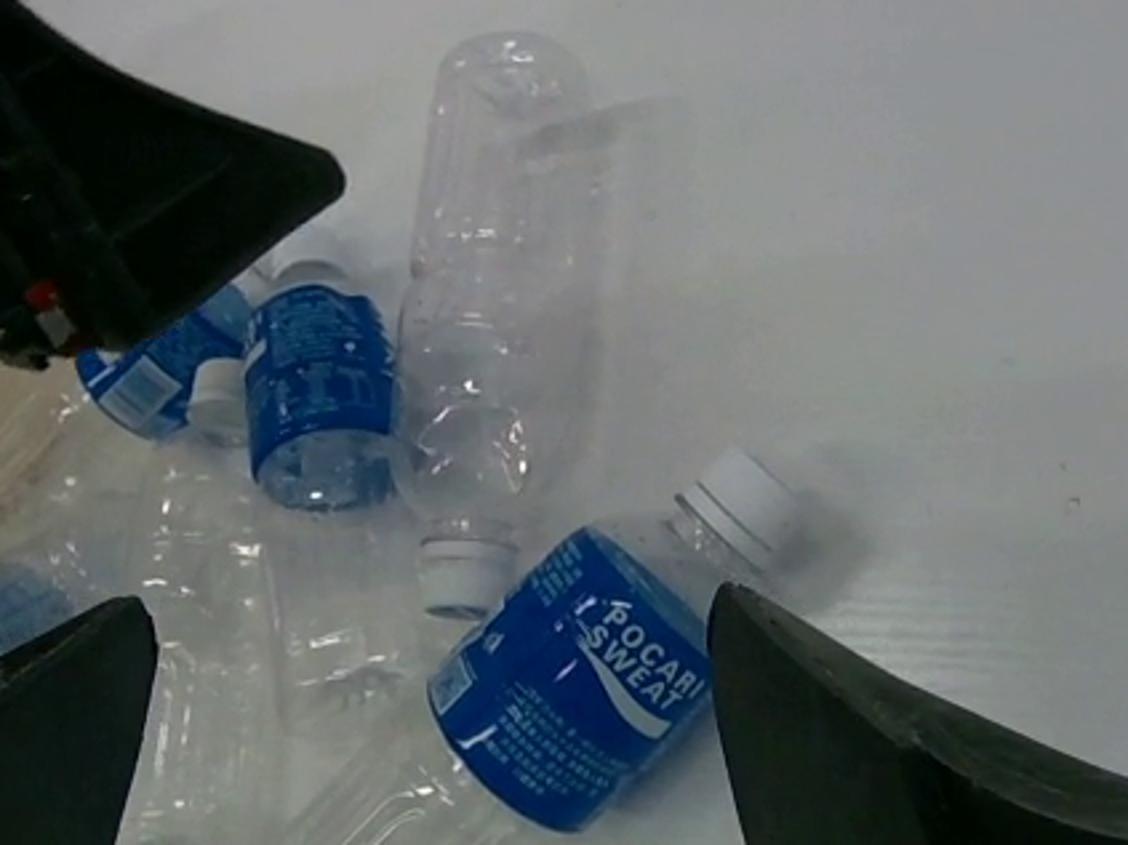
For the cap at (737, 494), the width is 0.03m.
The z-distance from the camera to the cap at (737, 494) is 0.30m.
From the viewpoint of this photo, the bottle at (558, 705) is 0.28m away.
